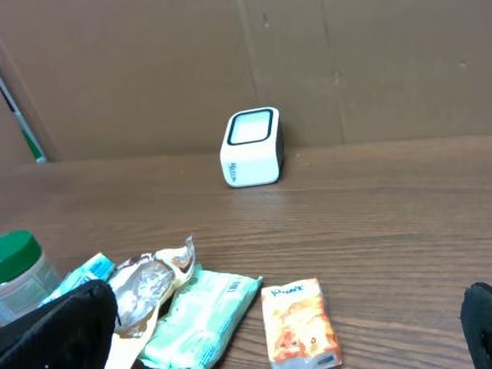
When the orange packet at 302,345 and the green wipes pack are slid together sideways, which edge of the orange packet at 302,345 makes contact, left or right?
left
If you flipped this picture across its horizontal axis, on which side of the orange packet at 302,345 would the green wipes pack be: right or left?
left
